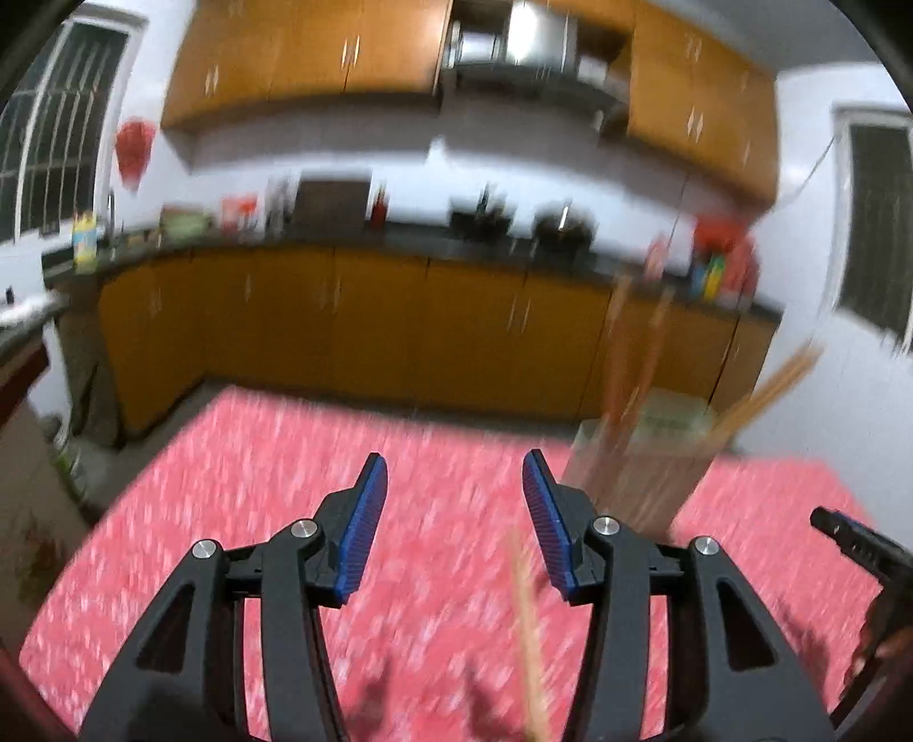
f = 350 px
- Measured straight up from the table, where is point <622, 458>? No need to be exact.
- It's 13 centimetres up.
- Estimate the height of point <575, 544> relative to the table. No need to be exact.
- Its height is 21 centimetres.
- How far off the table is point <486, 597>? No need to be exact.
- Its height is 0 centimetres.
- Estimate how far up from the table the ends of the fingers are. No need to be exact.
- I'd estimate 19 centimetres.
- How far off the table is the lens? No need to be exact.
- It's 28 centimetres up.
